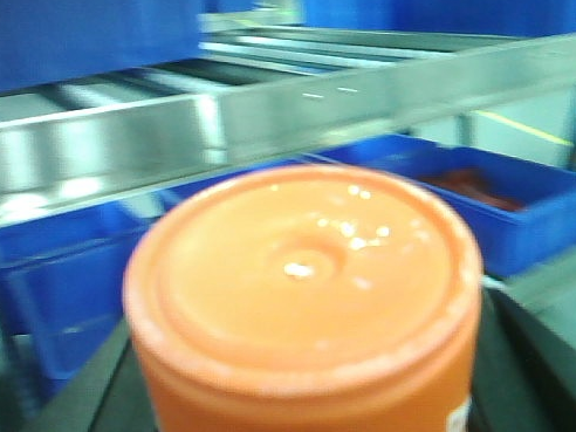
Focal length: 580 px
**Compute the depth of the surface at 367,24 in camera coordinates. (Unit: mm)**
1326 millimetres

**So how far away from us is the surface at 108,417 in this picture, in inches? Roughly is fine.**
3 inches

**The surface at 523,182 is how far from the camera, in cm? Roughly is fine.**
194 centimetres

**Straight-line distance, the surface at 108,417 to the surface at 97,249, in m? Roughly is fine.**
1.66 metres

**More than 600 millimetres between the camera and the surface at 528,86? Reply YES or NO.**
YES

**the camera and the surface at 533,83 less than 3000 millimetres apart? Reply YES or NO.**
YES

